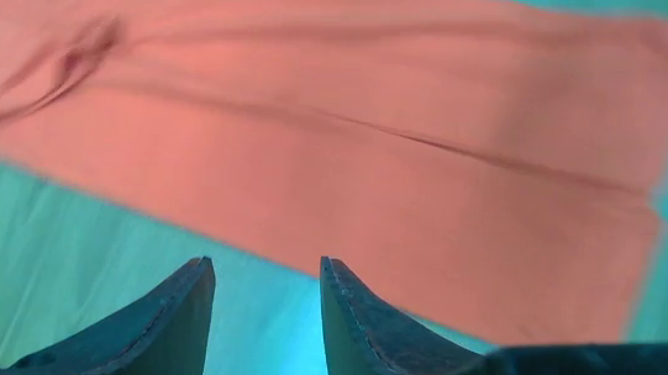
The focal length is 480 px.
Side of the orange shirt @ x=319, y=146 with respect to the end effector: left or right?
Looks like right.

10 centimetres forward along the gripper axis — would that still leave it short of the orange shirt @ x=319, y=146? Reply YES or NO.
YES

